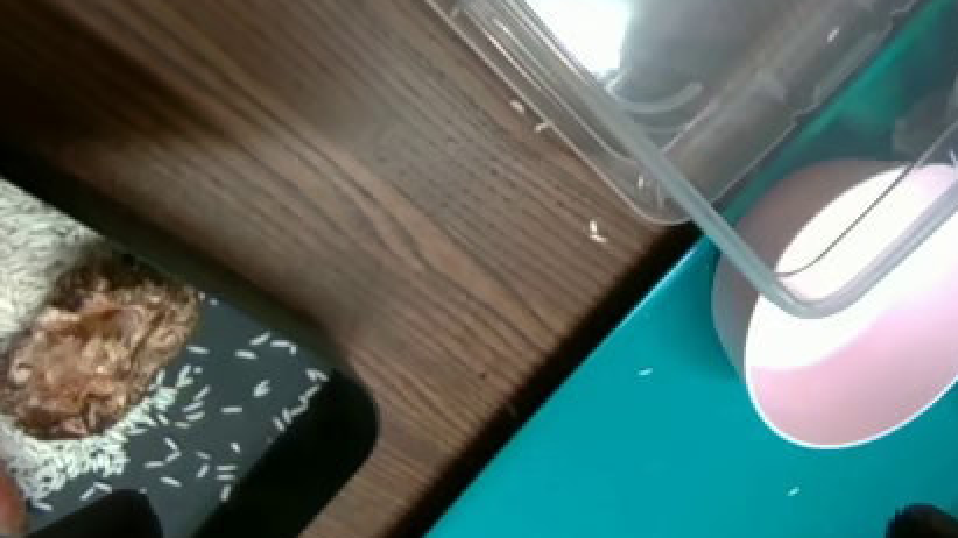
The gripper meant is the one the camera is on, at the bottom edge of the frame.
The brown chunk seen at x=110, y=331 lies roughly 6.7 inches from the fingertips.
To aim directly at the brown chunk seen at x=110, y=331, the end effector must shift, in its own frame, down.
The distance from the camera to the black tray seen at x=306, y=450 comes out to 10.7 inches.
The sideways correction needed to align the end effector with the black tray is 3.1 inches left.
